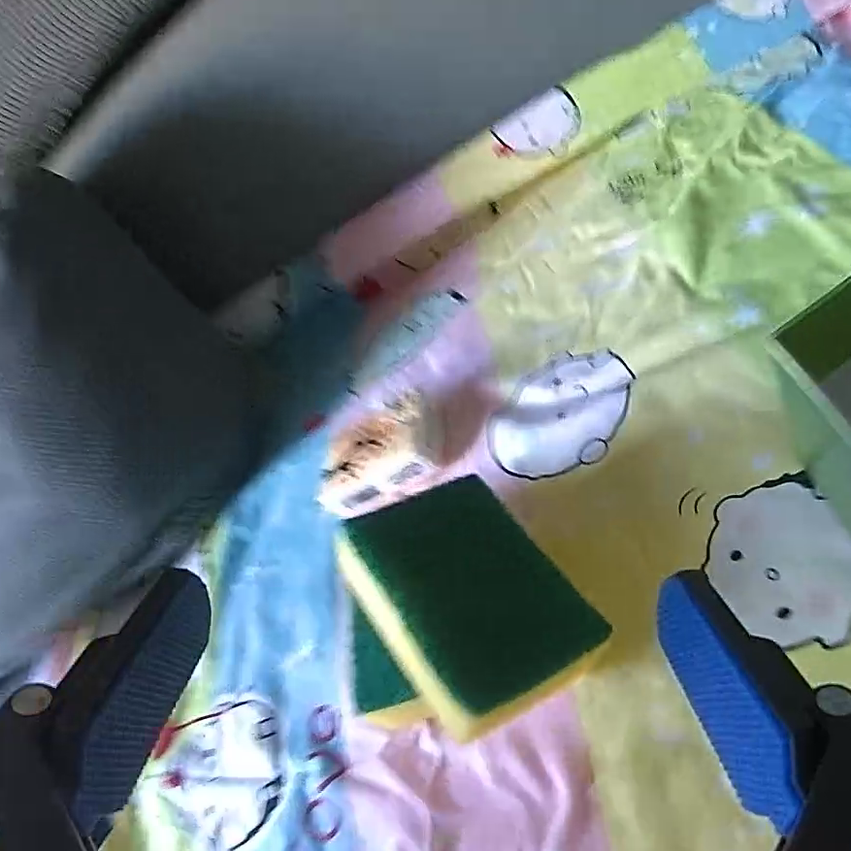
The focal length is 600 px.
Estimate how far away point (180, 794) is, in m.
0.277
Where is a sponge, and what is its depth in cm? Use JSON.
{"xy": [485, 627], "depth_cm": 17.7}
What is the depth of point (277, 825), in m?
0.230
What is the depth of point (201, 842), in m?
0.247
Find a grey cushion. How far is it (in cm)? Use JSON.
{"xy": [59, 425], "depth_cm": 35.7}
